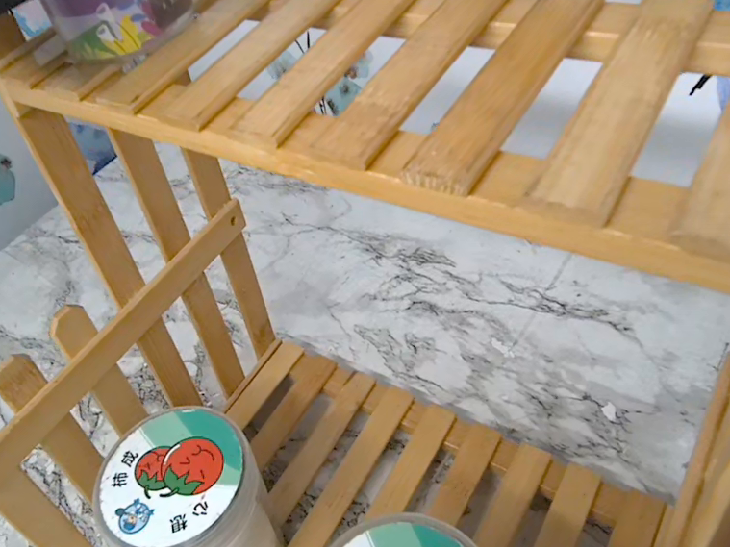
point (370, 122) depth (from camera): 7 inches
point-to-point distance point (311, 177)–point (407, 484): 10 inches
estimated depth of point (94, 73): 9 inches
